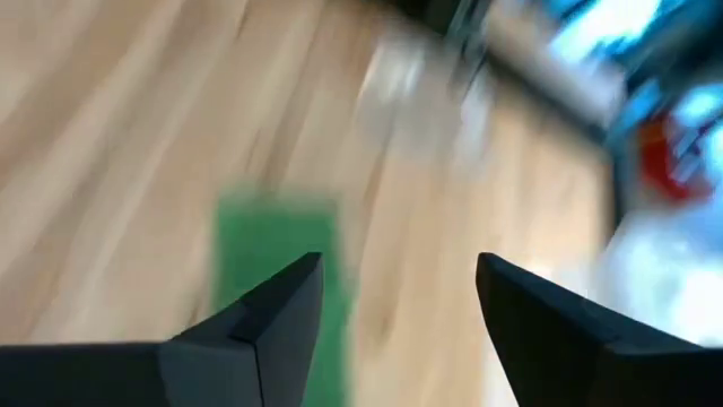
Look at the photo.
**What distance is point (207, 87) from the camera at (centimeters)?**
About 28.7 centimeters from the camera.

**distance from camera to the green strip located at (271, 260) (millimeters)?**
Depth: 275 millimeters.

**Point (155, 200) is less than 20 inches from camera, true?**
Yes.

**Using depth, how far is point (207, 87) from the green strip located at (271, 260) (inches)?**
I get 5.8 inches.

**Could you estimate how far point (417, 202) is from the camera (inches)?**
Looks like 13.9 inches.

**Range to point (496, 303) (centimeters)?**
It's about 9.2 centimeters away.

